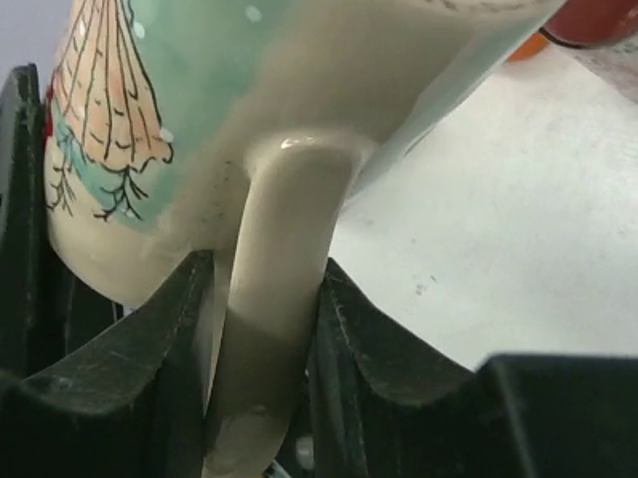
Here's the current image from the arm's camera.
How far off is pixel (138, 397) from whoever took this picture in millimeters? Digits only.
Answer: 63
How far is pixel (338, 183) located from pixel (451, 328) in millimeters? Digits only.
Answer: 417
Using depth, how far is pixel (622, 229) from pixel (138, 397) in millimeters? Digits only.
Answer: 429
checking depth order, pixel (622, 229) or pixel (264, 254) nearer the camera?
Answer: pixel (264, 254)
What is the true 3D distance from pixel (264, 254) to pixel (573, 120) in millimeters? Digits only.
Answer: 407
How much farther off is pixel (338, 183) than pixel (119, 405) in millimeters? Digits only.
Answer: 61
